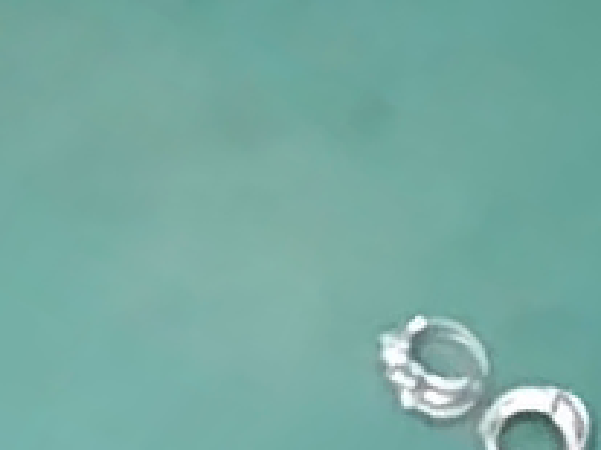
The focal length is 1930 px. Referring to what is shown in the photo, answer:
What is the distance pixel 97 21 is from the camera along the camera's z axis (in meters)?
0.448

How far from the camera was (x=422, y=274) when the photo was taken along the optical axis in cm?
41.4

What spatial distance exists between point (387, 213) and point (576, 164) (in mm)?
44

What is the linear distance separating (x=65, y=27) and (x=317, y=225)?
7.8 centimetres

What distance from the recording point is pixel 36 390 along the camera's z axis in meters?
0.411

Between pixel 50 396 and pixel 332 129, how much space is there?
0.084m

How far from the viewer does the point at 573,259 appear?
1.368 feet

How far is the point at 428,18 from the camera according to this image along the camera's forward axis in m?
0.441

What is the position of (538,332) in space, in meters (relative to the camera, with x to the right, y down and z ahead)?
(0.050, 0.023, 0.409)

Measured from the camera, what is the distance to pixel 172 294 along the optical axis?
1.368 feet

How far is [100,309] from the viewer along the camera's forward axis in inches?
16.40

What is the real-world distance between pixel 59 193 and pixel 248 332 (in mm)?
55

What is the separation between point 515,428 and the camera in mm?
393

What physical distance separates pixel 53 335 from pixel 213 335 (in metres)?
0.034

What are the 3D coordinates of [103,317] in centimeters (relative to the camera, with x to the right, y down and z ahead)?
(-4.1, 1.9, 41.6)

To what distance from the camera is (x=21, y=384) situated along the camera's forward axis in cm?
41.1

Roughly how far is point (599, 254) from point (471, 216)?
2.9 cm

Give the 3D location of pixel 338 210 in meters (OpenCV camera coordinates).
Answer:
(0.008, -0.003, 0.422)
